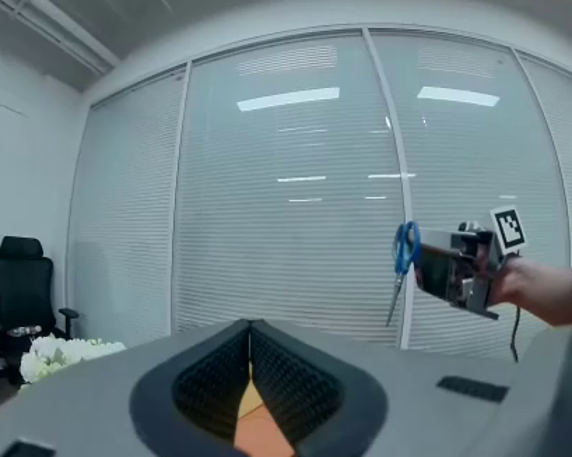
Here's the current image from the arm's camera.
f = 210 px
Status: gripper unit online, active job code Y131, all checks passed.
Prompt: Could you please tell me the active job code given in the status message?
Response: Y131

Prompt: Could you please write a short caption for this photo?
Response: Gripper's view of an office with glass partitions

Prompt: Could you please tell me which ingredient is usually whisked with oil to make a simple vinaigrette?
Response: Vinegar

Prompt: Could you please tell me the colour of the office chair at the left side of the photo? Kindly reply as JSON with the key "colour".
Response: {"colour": "black"}

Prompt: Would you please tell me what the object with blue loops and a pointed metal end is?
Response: A pair of scissors

Prompt: what depth is point (369, 222) at
Response: 0.887m

